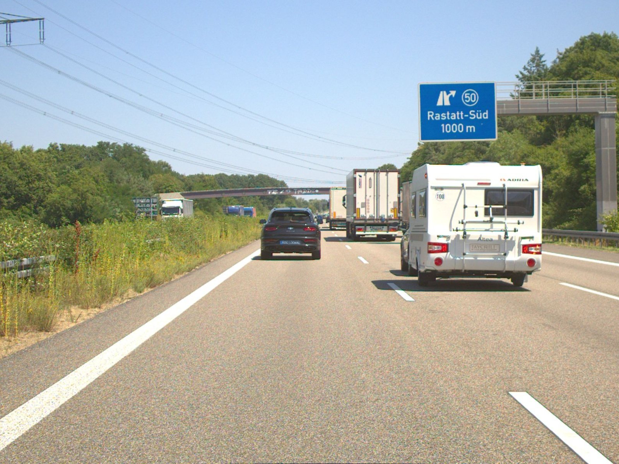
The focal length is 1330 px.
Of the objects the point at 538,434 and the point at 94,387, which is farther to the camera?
the point at 94,387

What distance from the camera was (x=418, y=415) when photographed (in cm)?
1006

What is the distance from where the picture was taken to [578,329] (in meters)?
17.3

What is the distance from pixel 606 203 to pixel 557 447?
64.1 meters

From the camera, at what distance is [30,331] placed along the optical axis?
15.9 metres

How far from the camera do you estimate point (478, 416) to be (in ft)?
32.6

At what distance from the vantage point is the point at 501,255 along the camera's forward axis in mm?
24427

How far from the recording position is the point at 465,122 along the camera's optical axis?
67801mm

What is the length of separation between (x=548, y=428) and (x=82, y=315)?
35.3 feet

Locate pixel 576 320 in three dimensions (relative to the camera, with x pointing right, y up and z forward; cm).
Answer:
(379, -125, 1881)

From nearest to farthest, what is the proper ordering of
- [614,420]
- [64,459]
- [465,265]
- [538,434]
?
1. [64,459]
2. [538,434]
3. [614,420]
4. [465,265]

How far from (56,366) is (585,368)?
16.9 ft

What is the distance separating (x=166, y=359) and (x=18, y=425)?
14.1 ft

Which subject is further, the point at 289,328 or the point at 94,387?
the point at 289,328

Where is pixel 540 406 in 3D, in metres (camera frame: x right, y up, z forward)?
(1.81, -1.36, 10.38)

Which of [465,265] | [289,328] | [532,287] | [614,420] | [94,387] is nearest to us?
[614,420]

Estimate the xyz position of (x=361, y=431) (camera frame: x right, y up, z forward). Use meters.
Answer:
(0.35, -1.36, 9.11)

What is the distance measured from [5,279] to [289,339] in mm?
5338

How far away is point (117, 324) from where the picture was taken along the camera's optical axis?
17782 mm

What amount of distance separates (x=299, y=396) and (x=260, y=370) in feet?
5.91

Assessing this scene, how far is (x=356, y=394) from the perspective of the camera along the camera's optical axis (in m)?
11.1

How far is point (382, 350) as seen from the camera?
14534 millimetres

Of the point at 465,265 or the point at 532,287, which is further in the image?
the point at 532,287
